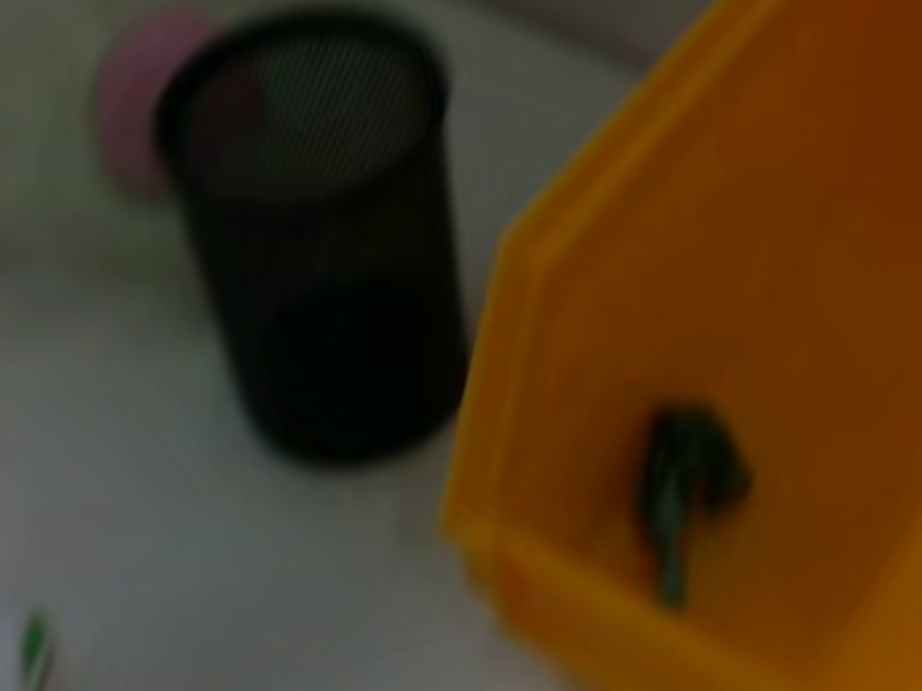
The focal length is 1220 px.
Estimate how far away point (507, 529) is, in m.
0.31
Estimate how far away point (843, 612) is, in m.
0.35
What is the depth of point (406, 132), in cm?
35.0
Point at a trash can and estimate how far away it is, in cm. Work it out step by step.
Position in the image: (298, 128)
Endpoints: (206, 278), (446, 198)
Size in pixels = sqrt((446 - 206)**2 + (278 - 198)**2) = 253 px
True size ~ 7.4 cm
Depth = focal length * true size / size in pixels = 1220 * 7.4 / 253 = 35.7 cm
